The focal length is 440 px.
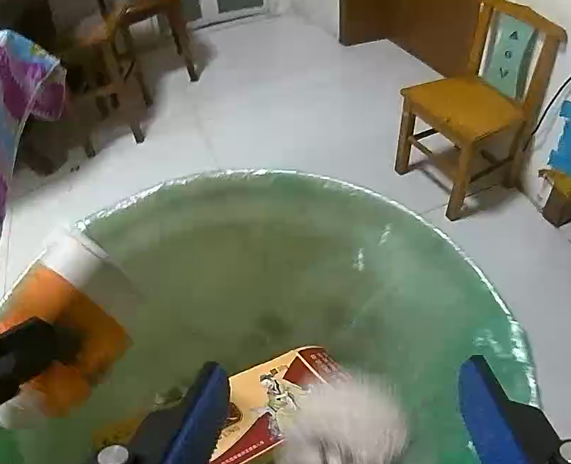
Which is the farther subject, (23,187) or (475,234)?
(23,187)

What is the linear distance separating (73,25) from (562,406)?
6.904 feet

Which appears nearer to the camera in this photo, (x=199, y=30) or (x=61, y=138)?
(x=61, y=138)

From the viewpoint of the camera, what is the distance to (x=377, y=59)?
1.746 m

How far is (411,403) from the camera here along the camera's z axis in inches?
7.43

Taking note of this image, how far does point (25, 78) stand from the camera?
1.633 ft

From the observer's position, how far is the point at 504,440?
0.242ft

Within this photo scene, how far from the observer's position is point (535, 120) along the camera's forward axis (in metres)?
0.967

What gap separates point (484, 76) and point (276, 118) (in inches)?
27.98

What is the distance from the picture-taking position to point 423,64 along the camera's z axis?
1691 mm

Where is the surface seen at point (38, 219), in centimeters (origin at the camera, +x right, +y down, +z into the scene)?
(-80.8, -5.4, 125.5)

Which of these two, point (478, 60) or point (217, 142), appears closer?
point (478, 60)

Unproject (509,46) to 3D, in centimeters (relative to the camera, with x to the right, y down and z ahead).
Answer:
(54.7, -48.6, 92.9)

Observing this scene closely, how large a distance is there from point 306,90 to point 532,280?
3.532 ft

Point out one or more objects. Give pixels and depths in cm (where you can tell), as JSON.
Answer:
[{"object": "green plastic bag", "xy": [314, 199], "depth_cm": 20.2}, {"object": "small yellow wooden chair", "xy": [477, 107], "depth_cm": 96.0}, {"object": "grey crumpled cloth", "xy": [342, 447]}]

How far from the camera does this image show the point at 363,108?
147.4 centimetres

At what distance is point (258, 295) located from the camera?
0.234 metres

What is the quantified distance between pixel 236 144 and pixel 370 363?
1.248 meters
